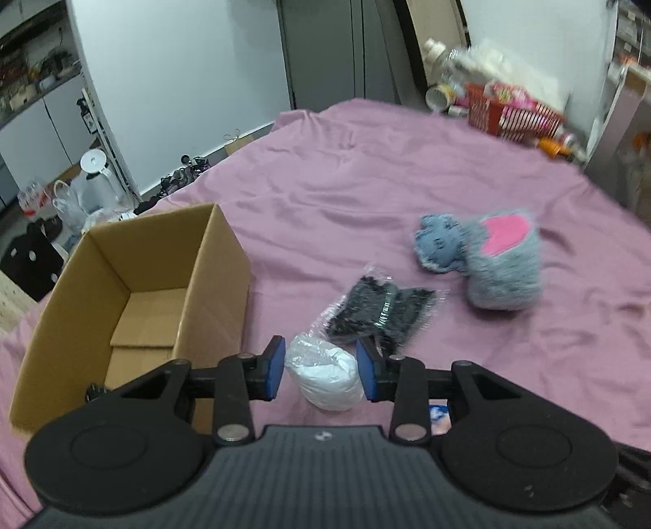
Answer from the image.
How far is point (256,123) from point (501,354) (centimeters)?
Around 149 centimeters, point to point.
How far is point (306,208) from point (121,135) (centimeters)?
Around 109 centimeters, point to point.
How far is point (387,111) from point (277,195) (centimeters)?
Around 30 centimeters, point to point.
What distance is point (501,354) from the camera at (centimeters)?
Approximately 19 centimeters.
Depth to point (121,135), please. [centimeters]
About 92 centimeters from the camera.
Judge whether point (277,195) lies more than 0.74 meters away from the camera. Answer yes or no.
No
